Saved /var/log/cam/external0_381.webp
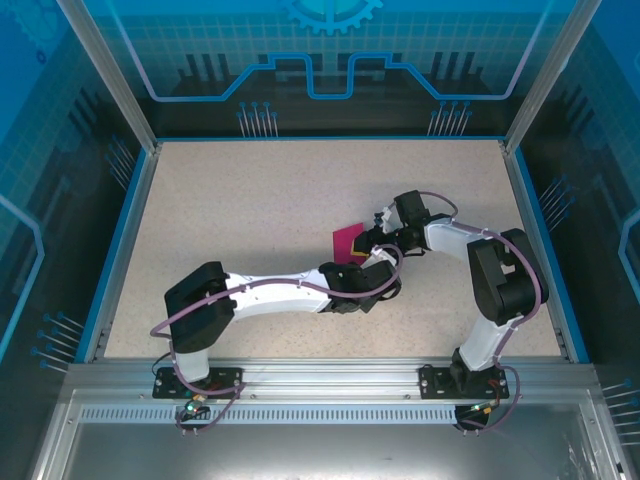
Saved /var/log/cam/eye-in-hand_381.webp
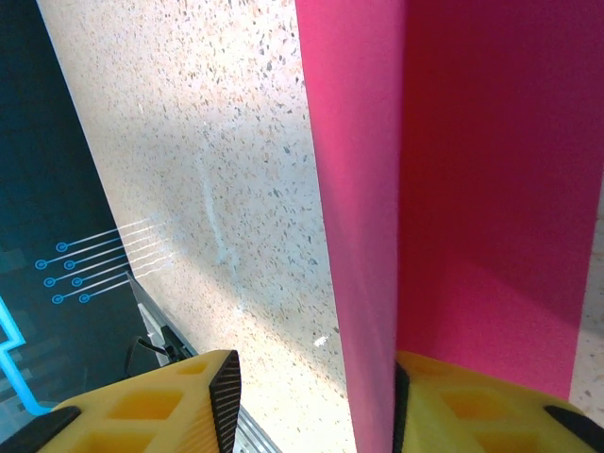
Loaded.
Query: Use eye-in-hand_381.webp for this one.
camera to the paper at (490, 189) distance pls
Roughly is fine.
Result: 9 centimeters
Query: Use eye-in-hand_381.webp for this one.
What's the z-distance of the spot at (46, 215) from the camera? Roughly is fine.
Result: 64 centimeters
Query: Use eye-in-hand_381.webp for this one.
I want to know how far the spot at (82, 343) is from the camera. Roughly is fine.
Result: 73 centimeters
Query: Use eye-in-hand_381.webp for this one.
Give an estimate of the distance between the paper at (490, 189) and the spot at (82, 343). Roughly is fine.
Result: 83 centimeters
